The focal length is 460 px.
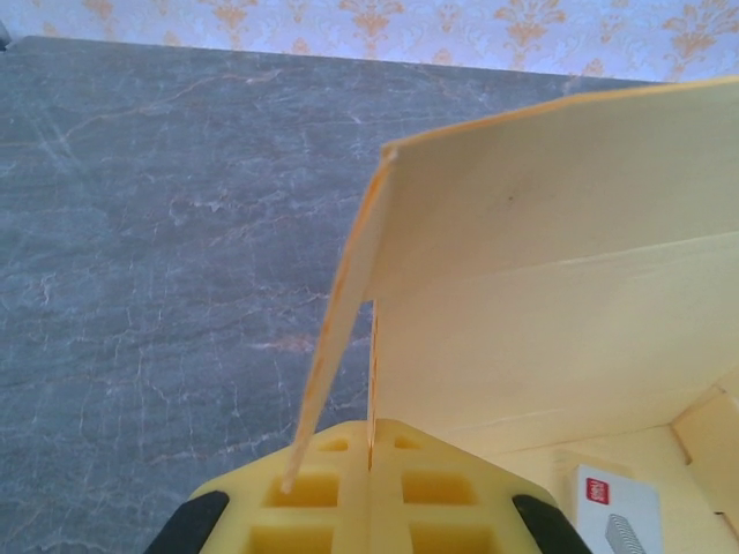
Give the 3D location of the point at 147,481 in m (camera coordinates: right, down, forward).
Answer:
(-0.095, 0.089, 0.197)

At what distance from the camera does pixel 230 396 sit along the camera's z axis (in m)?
0.222

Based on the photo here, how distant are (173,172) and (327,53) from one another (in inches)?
8.80

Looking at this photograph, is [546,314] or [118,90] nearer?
[546,314]

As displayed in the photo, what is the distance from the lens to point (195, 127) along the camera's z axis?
36.4 centimetres

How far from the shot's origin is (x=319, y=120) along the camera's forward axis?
1.205ft

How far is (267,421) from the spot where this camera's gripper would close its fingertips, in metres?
0.133

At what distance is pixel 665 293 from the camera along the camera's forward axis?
0.395 feet

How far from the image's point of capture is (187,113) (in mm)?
378

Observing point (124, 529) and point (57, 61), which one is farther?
point (57, 61)

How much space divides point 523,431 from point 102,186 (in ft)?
1.030

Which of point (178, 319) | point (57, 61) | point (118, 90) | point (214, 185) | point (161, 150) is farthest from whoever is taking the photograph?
point (57, 61)

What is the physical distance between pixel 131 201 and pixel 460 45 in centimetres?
32.5

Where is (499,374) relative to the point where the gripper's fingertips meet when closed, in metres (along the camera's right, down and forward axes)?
(0.041, -0.004, 0.049)

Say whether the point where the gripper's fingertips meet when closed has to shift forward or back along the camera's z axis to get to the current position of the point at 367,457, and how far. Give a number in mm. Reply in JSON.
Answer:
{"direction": "back", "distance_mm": 19}

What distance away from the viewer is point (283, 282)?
0.265m

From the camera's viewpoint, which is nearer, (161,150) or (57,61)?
(161,150)

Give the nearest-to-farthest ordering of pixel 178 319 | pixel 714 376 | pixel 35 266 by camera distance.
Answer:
pixel 714 376 < pixel 178 319 < pixel 35 266

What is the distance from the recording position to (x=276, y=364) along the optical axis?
0.232m

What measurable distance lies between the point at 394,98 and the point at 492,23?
122 millimetres

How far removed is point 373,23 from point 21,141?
0.319 m

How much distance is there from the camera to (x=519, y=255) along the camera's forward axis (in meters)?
0.097

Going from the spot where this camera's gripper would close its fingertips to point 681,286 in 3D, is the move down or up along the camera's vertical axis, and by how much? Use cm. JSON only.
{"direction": "up", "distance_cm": 3.2}

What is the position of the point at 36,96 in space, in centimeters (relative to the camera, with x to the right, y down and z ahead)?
(-29.1, -16.1, 40.0)

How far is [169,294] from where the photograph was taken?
26.1cm

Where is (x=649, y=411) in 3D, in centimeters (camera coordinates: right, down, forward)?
(12.0, 5.6, 19.0)

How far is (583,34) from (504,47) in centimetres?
6.8
